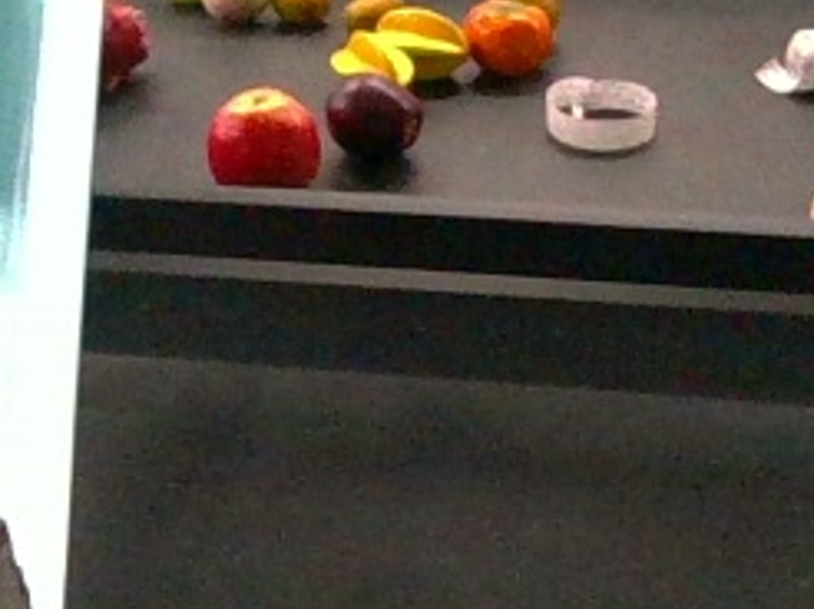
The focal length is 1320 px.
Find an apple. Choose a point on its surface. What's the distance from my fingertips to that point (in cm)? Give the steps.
Where the fingertips would meet: at (532, 553), depth ≈ 10.0 cm
Apple: at (263, 140), depth ≈ 107.4 cm
Ahead = object depth - fingertip depth = 107.4 - 10.0 = 97.4 cm
Right of the fingertips ≈ -14.3 cm
Down from the fingertips ≈ -11.8 cm
Total distance = sqrt(ahead^2 + right^2 + down^2) = sqrt(97.4^2 + (-14.3)^2 + (-11.8)^2) = 99.1 cm
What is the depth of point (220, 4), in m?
1.445
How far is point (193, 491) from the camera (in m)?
0.777
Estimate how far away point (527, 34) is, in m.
1.297
